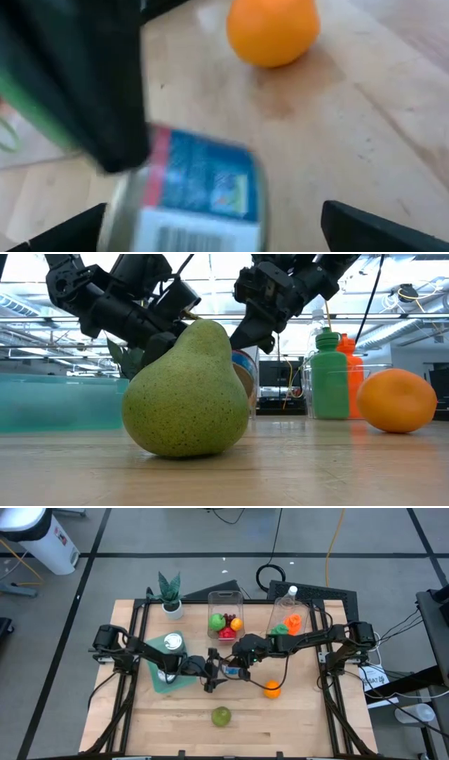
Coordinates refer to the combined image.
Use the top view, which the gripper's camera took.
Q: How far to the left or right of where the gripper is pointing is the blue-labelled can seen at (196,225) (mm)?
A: 8mm to the left
